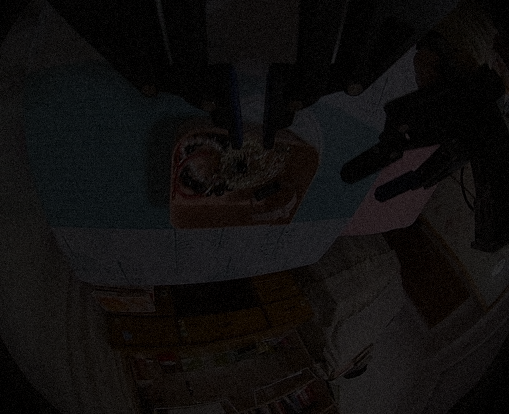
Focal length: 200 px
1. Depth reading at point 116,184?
About 20.2 centimetres.
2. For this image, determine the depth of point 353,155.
About 32.8 centimetres from the camera.
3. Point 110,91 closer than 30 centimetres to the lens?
yes
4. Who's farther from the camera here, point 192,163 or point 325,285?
Point 325,285.
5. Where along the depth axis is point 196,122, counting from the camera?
It's 17.8 centimetres away.
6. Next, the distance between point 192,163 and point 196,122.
Roughly 5.4 centimetres in a straight line.
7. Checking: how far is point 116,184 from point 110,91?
roughly 11.6 centimetres
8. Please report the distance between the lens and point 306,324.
115.7 centimetres.
